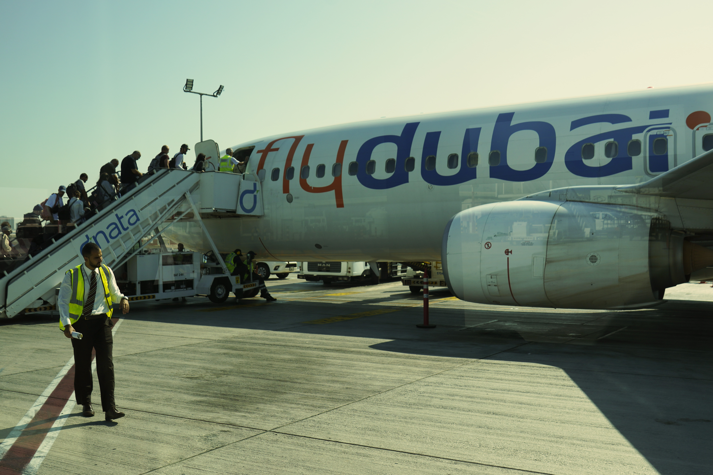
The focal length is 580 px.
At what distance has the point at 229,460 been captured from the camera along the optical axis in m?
5.08

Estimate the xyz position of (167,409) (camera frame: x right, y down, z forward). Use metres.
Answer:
(-2.19, 2.00, 6.66)

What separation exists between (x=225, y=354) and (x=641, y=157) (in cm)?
888

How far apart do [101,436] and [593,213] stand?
840 centimetres

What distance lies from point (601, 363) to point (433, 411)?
3.67 m

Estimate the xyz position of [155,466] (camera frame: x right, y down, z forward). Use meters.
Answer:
(-1.73, 1.97, 4.95)

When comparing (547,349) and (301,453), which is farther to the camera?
(547,349)

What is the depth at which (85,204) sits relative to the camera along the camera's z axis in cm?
1684

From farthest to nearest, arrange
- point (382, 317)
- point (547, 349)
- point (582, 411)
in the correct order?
point (382, 317) > point (547, 349) > point (582, 411)

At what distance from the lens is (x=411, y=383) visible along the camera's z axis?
7688 millimetres

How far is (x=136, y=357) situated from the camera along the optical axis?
32.3 feet

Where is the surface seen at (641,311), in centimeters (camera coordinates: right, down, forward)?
(778, 203, 1566)

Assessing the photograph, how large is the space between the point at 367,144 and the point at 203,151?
574 cm

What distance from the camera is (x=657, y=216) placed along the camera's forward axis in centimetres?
1020

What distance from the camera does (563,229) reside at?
10.1 metres

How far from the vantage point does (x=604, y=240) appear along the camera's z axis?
994 centimetres

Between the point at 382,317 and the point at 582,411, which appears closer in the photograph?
the point at 582,411

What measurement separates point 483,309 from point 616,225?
6.62m

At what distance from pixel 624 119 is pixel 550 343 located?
4900 mm

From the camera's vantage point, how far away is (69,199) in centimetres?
1619

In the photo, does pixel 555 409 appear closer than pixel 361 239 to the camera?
Yes

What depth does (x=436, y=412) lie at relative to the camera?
251 inches

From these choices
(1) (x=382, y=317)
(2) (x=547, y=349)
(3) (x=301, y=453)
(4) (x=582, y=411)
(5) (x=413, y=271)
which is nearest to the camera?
(3) (x=301, y=453)
